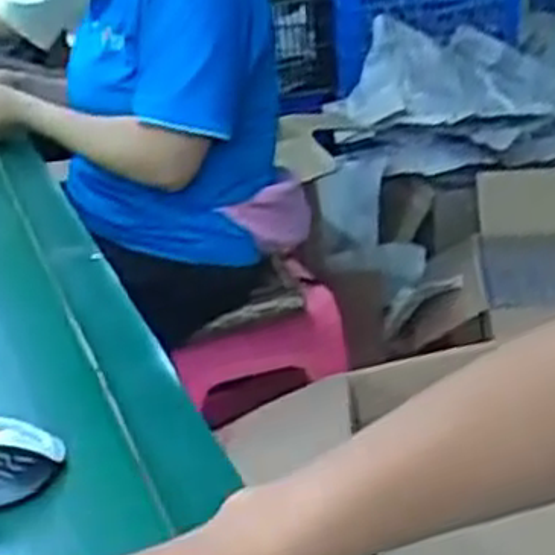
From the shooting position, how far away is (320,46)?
2686 mm

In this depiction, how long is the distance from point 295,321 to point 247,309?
6.9 cm

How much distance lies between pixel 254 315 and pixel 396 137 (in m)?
0.98

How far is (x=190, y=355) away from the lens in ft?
4.39

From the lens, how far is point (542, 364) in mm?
466

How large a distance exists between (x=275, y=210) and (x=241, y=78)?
208 millimetres

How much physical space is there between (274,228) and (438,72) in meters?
1.12

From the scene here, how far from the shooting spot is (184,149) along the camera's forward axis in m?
1.19

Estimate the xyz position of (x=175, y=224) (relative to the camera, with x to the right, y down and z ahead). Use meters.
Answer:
(-0.128, -0.066, 1.266)

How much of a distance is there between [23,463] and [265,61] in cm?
74.4

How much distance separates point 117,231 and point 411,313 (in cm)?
65.7

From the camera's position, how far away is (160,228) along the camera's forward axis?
127.3 centimetres

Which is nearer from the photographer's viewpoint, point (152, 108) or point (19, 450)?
point (19, 450)

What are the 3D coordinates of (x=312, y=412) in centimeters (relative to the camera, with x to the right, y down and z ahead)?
(3.6, 14.2, 106.3)

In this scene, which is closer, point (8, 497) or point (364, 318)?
point (8, 497)

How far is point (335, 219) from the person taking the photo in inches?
85.10

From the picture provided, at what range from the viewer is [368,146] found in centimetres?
218.1

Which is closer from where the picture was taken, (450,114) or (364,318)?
(364,318)

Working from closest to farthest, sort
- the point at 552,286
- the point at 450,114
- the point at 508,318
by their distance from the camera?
the point at 508,318
the point at 552,286
the point at 450,114

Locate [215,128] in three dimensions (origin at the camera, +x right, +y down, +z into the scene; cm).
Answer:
(-7.4, -17.4, 119.5)

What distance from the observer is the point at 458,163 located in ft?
7.20

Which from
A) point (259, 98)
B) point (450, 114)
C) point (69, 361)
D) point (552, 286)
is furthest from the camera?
point (450, 114)

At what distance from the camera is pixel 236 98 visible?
3.932 ft
